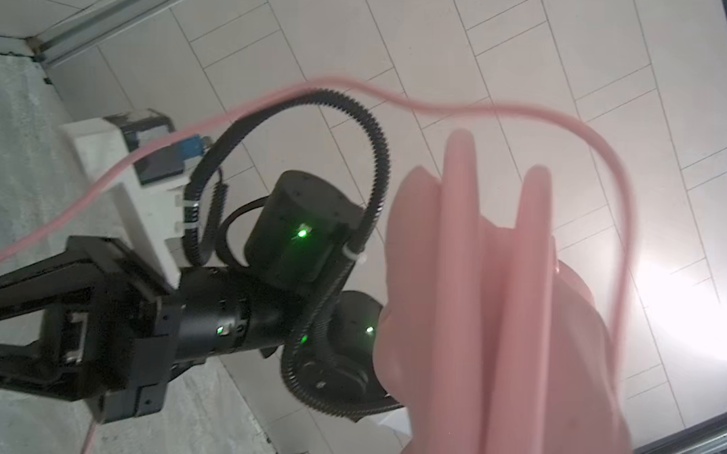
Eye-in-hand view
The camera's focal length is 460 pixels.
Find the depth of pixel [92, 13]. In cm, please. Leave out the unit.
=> 71.6
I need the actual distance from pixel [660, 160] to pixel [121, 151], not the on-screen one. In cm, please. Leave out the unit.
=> 73.3
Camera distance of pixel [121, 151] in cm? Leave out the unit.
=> 25.8
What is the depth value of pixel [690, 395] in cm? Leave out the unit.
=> 76.4
